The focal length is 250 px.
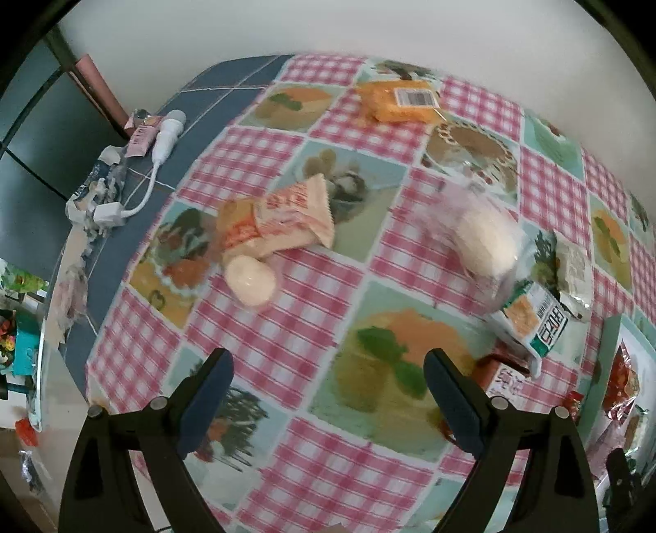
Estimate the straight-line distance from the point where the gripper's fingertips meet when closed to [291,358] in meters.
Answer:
0.066

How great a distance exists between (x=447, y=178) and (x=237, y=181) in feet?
0.728

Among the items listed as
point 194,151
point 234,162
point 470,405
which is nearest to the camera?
point 470,405

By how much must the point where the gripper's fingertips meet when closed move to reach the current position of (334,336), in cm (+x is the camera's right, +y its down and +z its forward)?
(0.6, 0.7, 5.6)

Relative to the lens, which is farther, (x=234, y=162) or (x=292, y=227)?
(x=234, y=162)

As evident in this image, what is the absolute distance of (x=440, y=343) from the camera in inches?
6.86

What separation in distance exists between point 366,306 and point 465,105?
11.88 inches

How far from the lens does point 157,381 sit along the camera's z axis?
0.624 ft

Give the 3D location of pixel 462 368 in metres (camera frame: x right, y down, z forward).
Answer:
(0.104, 0.067, 0.165)

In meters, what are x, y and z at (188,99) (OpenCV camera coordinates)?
(-0.284, -0.373, 0.356)

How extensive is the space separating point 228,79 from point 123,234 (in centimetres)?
36.2

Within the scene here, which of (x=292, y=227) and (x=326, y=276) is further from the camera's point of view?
(x=326, y=276)

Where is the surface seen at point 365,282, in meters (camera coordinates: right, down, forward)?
(0.030, 0.001, 0.197)

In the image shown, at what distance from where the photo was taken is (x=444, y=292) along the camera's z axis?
0.186 meters

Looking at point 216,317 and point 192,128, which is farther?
point 192,128

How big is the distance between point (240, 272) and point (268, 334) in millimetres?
55

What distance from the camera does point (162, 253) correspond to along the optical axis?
23.5 centimetres

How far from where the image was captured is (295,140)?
10.10 inches

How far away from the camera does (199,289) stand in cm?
21.4

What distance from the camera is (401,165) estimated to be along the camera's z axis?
22.8cm

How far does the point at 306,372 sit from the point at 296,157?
214mm

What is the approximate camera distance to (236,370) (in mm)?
188

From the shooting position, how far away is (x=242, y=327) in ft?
0.650

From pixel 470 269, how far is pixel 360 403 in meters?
0.130

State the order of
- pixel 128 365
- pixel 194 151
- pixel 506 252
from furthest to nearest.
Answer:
pixel 194 151, pixel 128 365, pixel 506 252

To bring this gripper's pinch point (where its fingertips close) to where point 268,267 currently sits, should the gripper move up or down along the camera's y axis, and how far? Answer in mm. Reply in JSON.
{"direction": "up", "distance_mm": 46}

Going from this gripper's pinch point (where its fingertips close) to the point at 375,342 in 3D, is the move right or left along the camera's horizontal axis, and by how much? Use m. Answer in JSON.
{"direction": "right", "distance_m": 0.037}
